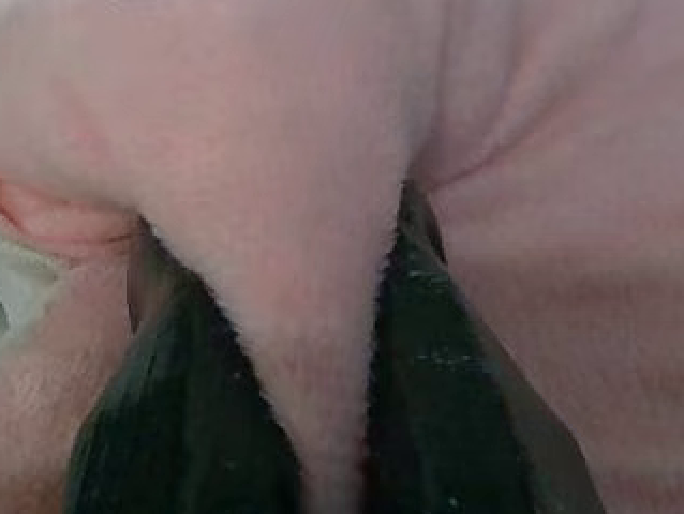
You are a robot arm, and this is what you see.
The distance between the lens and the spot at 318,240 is 2.6 inches.
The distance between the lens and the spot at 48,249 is 3.9 inches.
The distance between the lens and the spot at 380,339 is 2.6 inches.
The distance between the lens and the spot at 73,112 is 3.3 inches.
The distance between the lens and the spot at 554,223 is 4.1 inches.
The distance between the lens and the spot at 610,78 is 4.8 inches.
